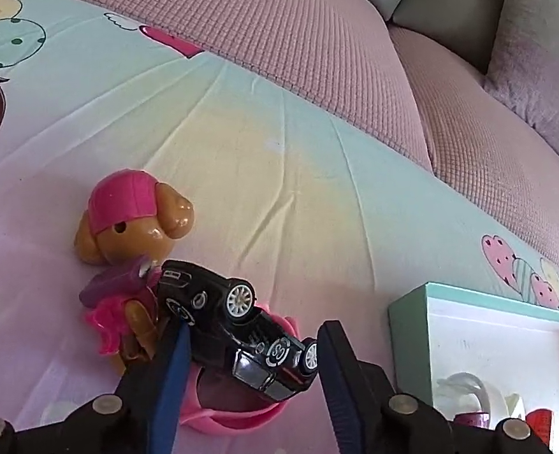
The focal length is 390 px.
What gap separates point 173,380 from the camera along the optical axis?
9.1 cm

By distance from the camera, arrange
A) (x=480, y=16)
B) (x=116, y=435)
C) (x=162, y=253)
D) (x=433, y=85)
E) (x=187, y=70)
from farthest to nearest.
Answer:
(x=480, y=16), (x=433, y=85), (x=187, y=70), (x=162, y=253), (x=116, y=435)

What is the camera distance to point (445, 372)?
208mm

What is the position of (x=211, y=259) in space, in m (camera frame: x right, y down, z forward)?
(-0.031, 0.015, 0.178)

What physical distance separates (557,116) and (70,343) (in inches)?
37.32

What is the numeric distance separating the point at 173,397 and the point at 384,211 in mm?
206

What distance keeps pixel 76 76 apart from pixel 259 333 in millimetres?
181

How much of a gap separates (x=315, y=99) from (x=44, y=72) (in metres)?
0.231

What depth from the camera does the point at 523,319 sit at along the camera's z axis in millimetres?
257

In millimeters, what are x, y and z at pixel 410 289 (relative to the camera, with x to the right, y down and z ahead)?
(82, 38, 233)

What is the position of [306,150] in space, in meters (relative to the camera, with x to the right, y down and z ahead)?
(0.018, -0.050, 0.255)

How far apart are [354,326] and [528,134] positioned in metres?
0.689

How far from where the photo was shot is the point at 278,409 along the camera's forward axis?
0.142 metres

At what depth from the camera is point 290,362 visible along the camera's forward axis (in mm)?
121

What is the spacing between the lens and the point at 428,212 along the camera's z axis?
291 millimetres

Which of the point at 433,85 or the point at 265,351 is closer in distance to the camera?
the point at 265,351

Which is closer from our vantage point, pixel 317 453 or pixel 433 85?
pixel 317 453

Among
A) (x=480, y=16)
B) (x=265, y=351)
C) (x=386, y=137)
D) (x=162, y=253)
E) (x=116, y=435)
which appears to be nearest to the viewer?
(x=116, y=435)

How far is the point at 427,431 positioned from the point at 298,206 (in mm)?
164

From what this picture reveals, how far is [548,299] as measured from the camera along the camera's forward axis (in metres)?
0.330

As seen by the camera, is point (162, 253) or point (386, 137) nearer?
point (162, 253)

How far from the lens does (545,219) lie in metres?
0.464

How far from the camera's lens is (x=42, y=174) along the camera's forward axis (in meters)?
0.153
